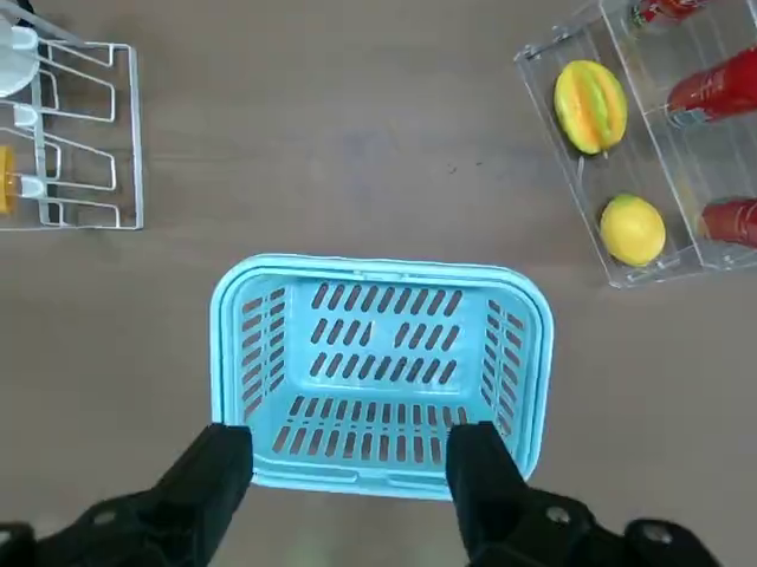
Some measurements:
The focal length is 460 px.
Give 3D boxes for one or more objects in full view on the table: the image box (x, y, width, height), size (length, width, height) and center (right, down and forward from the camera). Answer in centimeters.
blue plastic basket: [211, 255, 343, 245], [31.6, 23.0, 18.1], [0.4, 8.1, 52.2] cm

